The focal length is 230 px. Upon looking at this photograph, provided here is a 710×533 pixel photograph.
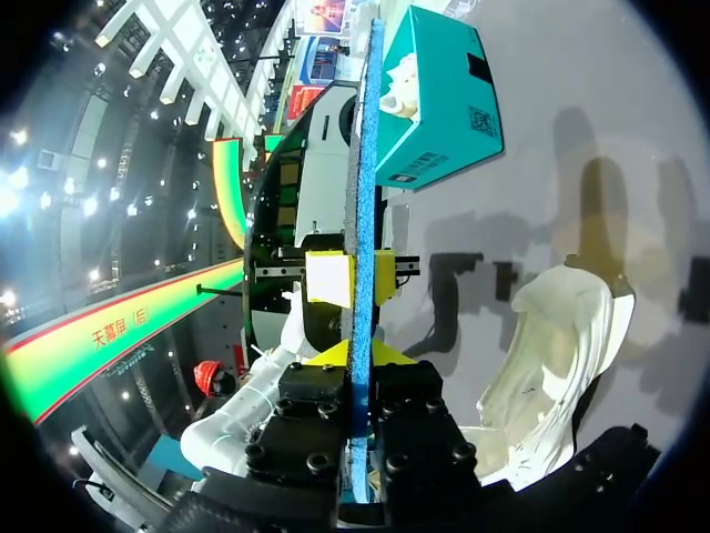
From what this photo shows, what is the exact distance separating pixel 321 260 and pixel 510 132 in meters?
0.323

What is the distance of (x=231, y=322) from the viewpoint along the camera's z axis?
6.190 m

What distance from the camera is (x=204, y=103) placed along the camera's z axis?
4.746 metres

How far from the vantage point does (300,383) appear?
0.074 metres

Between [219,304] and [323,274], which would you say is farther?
[219,304]

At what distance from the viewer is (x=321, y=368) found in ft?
0.282

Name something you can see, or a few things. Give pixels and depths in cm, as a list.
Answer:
- sneaker (402, 89): 41.3 cm
- insole (364, 166): 8.1 cm

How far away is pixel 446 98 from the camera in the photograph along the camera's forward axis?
0.247m

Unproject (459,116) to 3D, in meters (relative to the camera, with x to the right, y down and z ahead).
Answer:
(0.133, -0.186, 0.253)

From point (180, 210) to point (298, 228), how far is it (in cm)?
520.3

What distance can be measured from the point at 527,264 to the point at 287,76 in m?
8.619

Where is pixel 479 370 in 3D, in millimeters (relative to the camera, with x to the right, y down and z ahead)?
(188, 180, 304)

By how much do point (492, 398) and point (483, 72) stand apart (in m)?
0.445

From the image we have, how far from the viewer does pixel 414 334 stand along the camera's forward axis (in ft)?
1.898

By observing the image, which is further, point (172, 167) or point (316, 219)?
point (172, 167)

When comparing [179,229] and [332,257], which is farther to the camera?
[179,229]

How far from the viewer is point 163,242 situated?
15.269 feet

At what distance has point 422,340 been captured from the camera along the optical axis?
0.529 m
